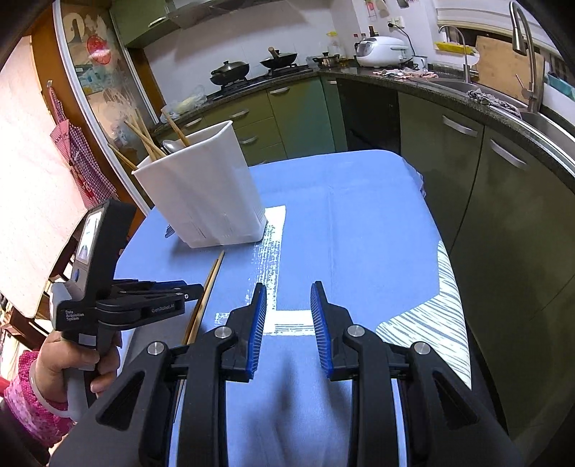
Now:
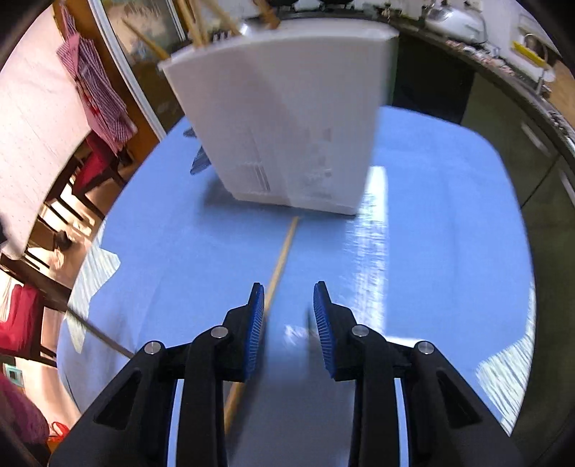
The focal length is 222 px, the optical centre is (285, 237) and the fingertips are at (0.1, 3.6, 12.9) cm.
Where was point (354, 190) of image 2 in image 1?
[247, 225]
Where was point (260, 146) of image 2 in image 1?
[189, 210]
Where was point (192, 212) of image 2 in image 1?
[166, 260]
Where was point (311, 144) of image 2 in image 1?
[214, 206]
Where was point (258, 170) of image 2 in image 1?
[194, 225]
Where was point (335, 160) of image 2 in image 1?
[225, 209]
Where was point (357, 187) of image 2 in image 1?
[248, 223]
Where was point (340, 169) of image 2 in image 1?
[231, 214]
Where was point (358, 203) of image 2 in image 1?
[262, 233]
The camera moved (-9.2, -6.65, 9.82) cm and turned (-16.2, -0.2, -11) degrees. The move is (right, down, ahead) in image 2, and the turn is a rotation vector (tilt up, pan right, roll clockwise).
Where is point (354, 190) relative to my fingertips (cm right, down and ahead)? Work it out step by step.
Match in image 1: (247, 225)
Lens distortion: small
Without the rotation = (247, 225) rotated by (16.2, 0.2, 11) degrees = (255, 152)
Shift in x = 255 − 354 = -99 px
Pixels from centre = 255 − 285 = -30 px
Depth = (focal length × move right − pixels from centre × move ahead) ÷ shift = (222 × (-9.2) − (-30) × 9.82) ÷ (-99) = (-2042.4 − (-294.6)) ÷ (-99) = -1747.8 ÷ (-99) = 17.7 cm
Right of the camera ≈ 5.8 cm
Down from the camera ≈ -3.9 cm
From the fingertips = (right, down, depth) − fingertips = (5.8, -3.9, 17.7) − (0.1, 3.6, 12.9) = (5.7, -7.5, 4.8) cm
If I closed now, would that point be between the fingertips? no
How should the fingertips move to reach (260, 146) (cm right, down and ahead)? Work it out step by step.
Match in image 1: (189, 210)
Lens distortion: too large to triangulate
Estimated depth ≈ 15.0 cm
Right of the camera ≈ -1.8 cm
Down from the camera ≈ -6.5 cm
From the fingertips = (right, down, depth) − fingertips = (-1.8, -6.5, 15.0) − (0.1, 3.6, 12.9) = (-1.9, -10.1, 2.1) cm
If I closed now, would that point be between the fingertips? no
